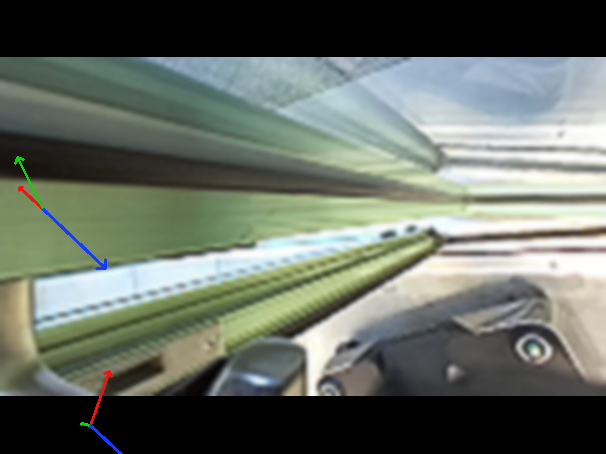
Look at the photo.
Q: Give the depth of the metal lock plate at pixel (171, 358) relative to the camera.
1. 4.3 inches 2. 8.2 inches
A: 2
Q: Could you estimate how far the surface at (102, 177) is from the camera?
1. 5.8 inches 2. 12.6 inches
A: 1
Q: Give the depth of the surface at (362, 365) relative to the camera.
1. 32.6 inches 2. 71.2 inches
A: 1
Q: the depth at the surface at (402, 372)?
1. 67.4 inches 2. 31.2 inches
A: 2
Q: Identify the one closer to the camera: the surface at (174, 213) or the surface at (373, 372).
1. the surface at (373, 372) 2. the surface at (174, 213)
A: 2
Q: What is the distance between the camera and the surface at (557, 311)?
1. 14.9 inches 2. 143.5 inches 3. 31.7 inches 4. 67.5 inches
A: 3
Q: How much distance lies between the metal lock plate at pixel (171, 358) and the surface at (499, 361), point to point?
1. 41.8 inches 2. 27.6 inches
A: 2
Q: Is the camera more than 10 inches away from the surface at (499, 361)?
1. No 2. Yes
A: 2
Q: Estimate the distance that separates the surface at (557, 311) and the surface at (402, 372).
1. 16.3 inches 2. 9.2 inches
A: 1
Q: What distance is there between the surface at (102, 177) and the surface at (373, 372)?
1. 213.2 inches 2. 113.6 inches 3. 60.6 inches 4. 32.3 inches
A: 4
